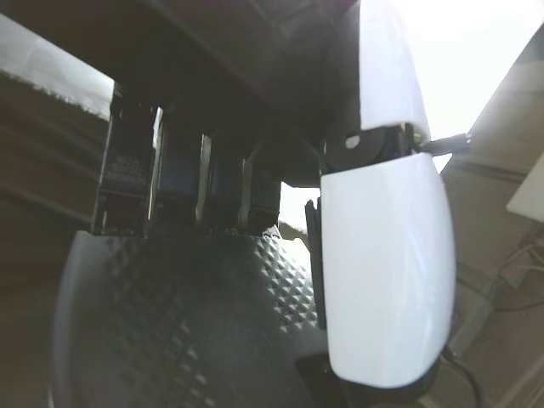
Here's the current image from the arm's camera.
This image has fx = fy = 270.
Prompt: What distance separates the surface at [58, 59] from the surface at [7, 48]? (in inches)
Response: 2.3 in

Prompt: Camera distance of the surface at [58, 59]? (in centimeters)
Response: 35.1 cm

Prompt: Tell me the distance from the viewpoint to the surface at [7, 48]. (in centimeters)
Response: 32.6 cm

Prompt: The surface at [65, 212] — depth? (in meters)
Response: 0.510 m

